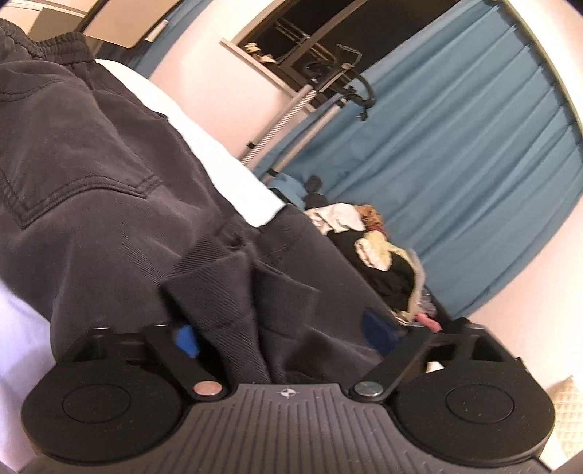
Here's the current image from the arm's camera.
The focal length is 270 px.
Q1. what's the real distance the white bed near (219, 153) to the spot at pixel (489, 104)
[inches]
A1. Best guess: 62 inches.

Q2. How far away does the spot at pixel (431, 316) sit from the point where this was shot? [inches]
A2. About 57 inches.

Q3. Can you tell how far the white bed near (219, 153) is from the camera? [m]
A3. 0.42 metres or so.

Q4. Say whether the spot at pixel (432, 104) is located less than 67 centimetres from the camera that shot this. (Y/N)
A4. N

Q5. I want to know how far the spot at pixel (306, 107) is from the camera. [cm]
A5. Around 118 centimetres.

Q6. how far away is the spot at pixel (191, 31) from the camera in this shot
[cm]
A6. Around 118 centimetres.

